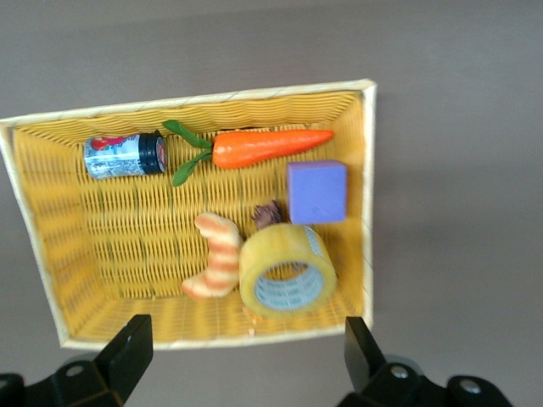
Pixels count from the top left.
Seen from the camera, pixel <320, 360> lies at a depth of 480 millimeters.
In the real scene, pixel <357, 39> and pixel <320, 360> are separated by 434 millimeters, point to point.
The distance from the camera to pixel <442, 88> is 390 millimeters.
The distance of pixel <453, 214> from pixel <442, 88> is about 159 millimeters.
Pixel <42, 391> is at a depth of 101 millimeters.
Between pixel <429, 143> and pixel <42, 391>, the distance is 425 millimeters.
